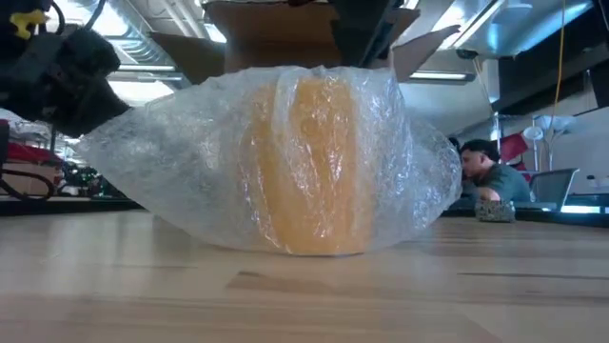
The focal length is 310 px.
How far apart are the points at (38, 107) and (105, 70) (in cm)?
12.2
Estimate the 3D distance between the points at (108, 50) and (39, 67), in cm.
11.4
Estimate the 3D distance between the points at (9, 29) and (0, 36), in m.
0.015
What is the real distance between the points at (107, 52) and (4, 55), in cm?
9.0
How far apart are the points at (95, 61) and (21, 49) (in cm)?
10.2
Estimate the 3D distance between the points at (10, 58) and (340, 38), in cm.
33.3
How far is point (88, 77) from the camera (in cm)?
35.5
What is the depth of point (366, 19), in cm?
24.2
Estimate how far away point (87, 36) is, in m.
0.334
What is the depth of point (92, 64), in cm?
34.6
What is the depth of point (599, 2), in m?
0.370
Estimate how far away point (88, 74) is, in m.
0.351
